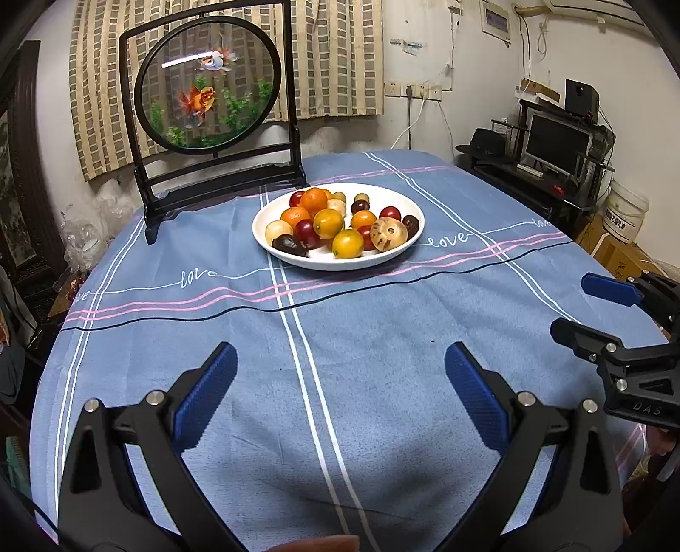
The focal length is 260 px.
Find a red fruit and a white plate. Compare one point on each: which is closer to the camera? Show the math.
Red fruit: pixel (310, 240), depth ≈ 34.5 cm
White plate: pixel (383, 196), depth ≈ 45.0 cm
Compare the depths: 34.5 < 45.0
Closer: red fruit
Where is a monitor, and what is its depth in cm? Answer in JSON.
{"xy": [544, 148], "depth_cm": 104.5}
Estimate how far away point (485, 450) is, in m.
0.144
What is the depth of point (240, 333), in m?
0.253
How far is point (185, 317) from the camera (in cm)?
26.5
